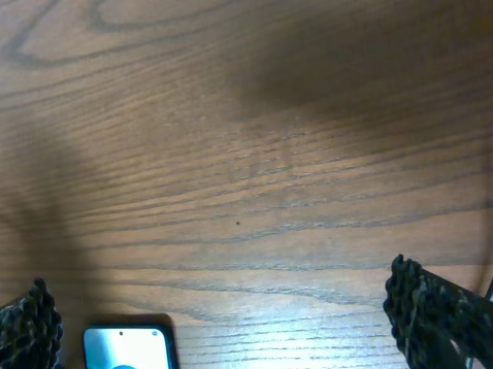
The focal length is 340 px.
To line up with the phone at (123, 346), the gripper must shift left.
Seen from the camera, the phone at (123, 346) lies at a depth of 24 centimetres.
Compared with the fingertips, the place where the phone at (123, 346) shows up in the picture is lower.
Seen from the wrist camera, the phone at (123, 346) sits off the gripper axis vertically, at 14 centimetres down.
